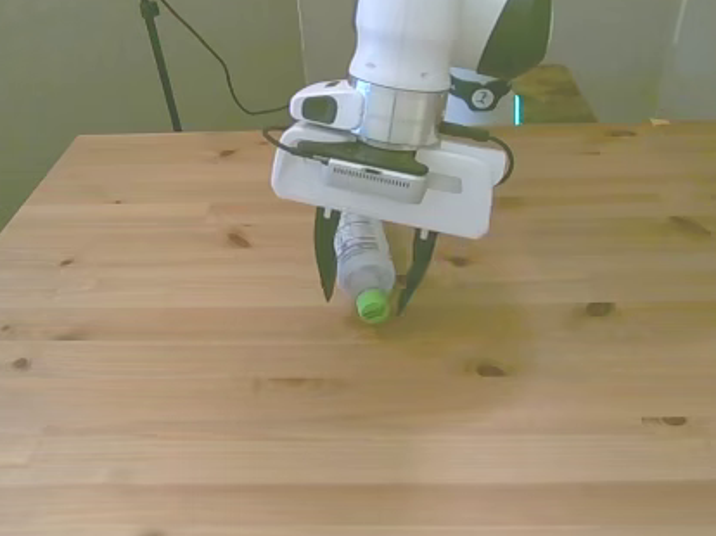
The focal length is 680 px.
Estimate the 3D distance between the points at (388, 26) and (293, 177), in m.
0.167
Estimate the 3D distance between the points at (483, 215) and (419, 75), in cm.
13.5
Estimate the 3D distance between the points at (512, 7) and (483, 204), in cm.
17.4
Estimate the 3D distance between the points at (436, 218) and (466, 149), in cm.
6.6
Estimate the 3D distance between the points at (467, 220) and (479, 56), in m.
0.150
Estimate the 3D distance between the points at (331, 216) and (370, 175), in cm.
6.0
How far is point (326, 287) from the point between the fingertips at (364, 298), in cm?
3.9
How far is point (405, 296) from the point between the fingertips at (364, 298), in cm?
4.6
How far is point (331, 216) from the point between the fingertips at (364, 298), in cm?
9.1
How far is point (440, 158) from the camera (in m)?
0.578
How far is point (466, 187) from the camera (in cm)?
58.2
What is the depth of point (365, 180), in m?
0.599
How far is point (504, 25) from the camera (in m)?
0.596
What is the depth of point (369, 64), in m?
0.548
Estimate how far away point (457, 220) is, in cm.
59.2
